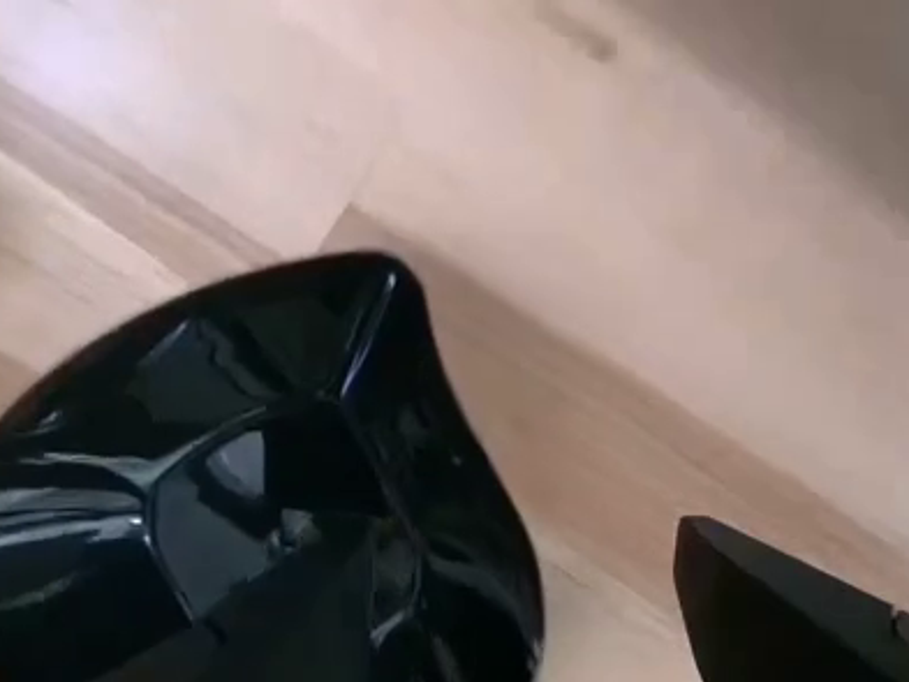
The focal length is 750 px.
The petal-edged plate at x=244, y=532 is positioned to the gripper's left.
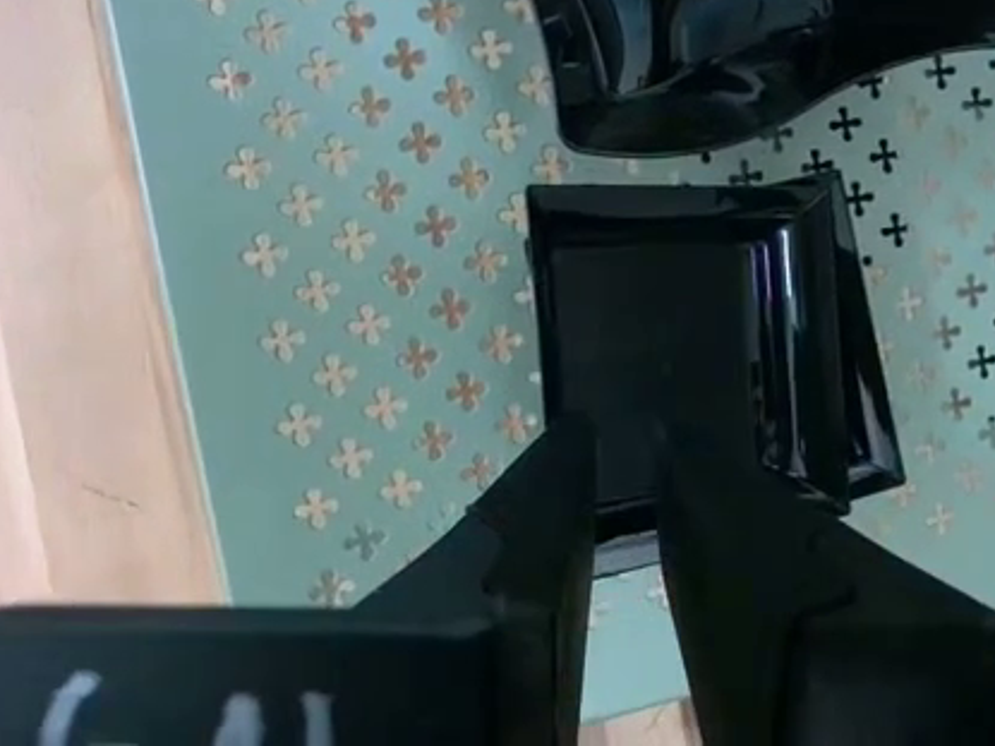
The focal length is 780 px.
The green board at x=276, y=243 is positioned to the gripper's left.
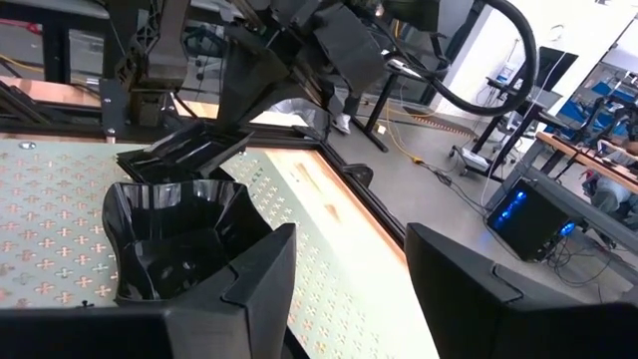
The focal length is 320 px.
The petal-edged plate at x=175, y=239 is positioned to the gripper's left.
